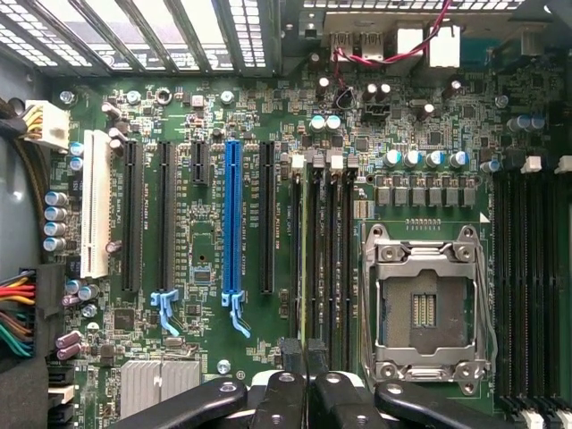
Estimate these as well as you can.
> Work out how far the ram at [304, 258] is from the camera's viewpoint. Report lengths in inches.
I'd say 8.4 in.
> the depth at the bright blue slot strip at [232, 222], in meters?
Close to 0.208 m.
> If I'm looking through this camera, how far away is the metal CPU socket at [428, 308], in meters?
The depth is 0.213 m.
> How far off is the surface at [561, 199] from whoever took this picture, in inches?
8.5 in, roughly.
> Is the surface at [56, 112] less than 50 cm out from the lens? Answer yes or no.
Yes
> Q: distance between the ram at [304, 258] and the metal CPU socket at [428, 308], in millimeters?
It's about 82 mm.
